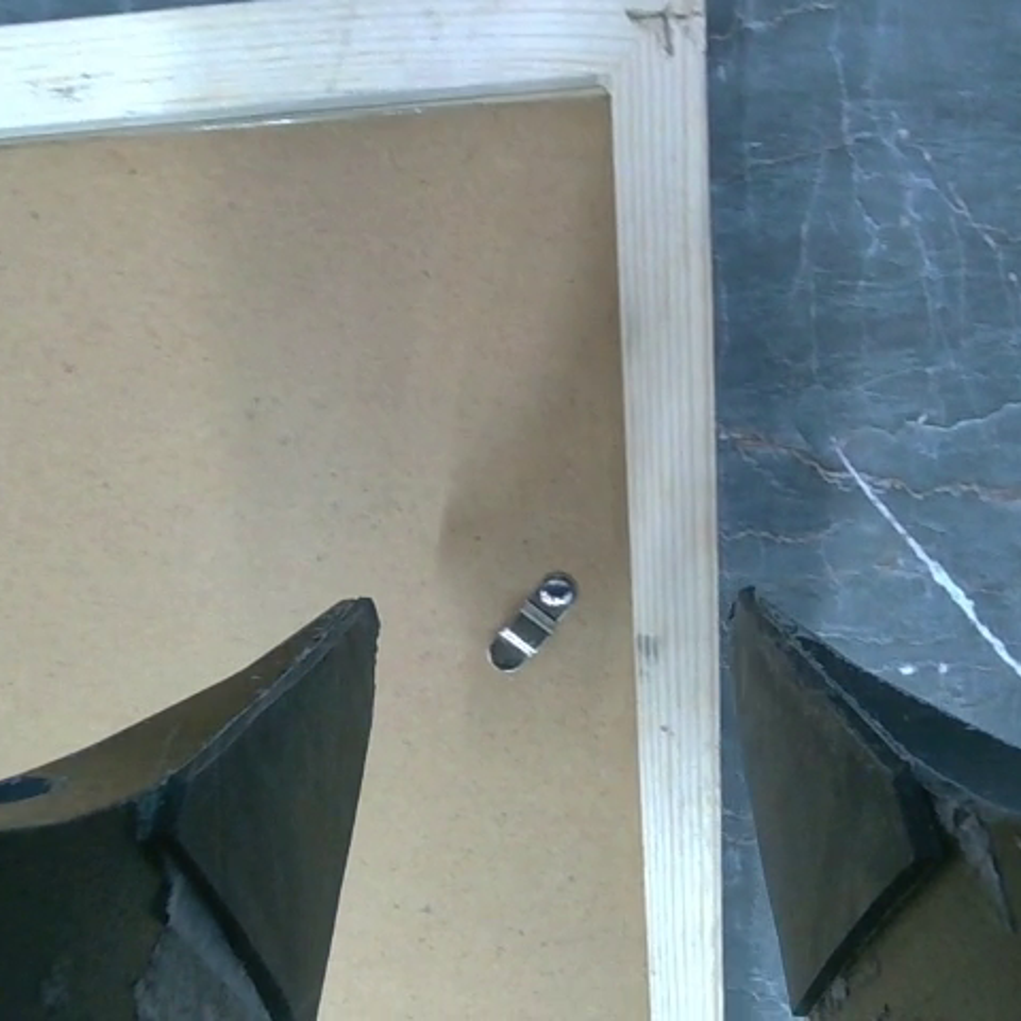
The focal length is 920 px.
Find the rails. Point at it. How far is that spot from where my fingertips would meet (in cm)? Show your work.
Where the fingertips would meet: pixel (551, 617), depth ≈ 15.0 cm
Rails: pixel (532, 622), depth ≈ 17.8 cm
Ahead = object depth − fingertip depth = 17.8 − 15.0 = 2.8 cm
Right of the fingertips ≈ -0.4 cm
Down from the fingertips ≈ 0.4 cm
Straight-line distance = √(ahead² + right² + down²) = √(2.8² + (-0.4)² + 0.4²) = 2.9 cm
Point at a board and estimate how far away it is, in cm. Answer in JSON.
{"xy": [88, 426], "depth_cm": 17.3}
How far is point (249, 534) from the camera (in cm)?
17.7
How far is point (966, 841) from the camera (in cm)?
6.3
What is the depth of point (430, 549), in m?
0.176
